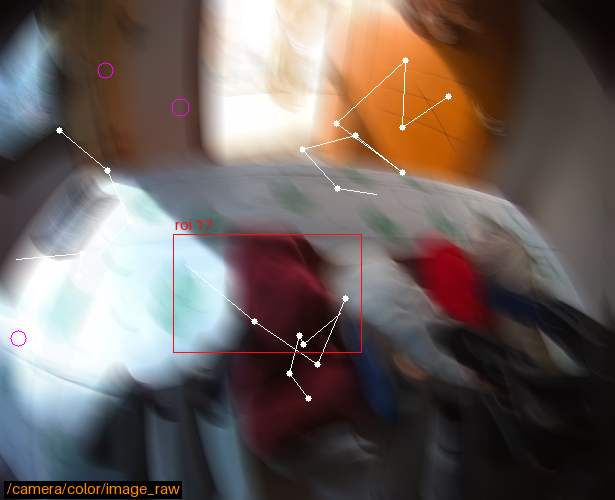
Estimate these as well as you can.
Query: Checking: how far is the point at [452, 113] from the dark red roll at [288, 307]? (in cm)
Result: 91.5 cm
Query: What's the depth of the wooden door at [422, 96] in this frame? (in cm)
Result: 64.1 cm
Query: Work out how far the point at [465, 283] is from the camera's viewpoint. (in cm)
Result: 14.8 cm
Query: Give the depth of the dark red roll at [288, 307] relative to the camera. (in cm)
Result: 11.2 cm
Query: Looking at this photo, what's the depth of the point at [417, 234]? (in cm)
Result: 26.3 cm
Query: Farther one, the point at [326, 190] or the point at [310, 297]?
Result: the point at [326, 190]
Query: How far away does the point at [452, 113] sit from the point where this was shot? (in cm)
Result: 58.0 cm
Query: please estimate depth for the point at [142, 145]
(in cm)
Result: 63.1 cm
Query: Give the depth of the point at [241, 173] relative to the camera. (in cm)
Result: 32.6 cm
